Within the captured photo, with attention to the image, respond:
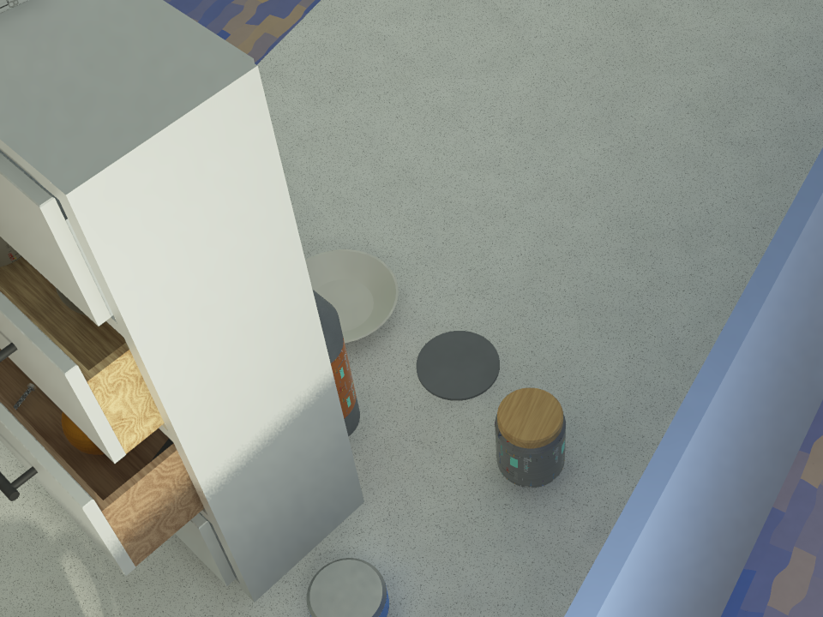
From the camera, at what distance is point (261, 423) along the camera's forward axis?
1070 mm

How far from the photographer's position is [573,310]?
57.38 inches

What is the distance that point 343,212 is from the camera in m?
1.598

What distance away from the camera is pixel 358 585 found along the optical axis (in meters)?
1.213

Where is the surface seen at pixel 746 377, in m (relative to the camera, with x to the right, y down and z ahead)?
(0.315, 0.065, 1.085)

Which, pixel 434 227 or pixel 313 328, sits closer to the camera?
pixel 313 328

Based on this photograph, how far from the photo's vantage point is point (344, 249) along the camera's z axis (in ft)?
4.991

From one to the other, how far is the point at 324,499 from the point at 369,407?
0.594ft

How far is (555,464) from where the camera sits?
127.9 centimetres

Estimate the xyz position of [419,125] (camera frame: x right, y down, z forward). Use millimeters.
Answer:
(12, -269, 1693)

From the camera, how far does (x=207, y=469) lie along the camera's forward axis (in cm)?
104.4

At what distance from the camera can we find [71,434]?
1135mm

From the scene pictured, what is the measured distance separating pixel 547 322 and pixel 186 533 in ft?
1.699

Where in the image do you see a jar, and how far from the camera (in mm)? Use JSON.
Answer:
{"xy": [530, 437], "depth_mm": 1233}

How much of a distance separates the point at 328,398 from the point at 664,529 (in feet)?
1.141

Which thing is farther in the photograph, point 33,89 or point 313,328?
point 313,328

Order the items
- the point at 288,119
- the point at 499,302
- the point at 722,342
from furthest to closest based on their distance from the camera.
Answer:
the point at 288,119 > the point at 499,302 > the point at 722,342

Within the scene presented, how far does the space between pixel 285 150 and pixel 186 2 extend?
2011mm
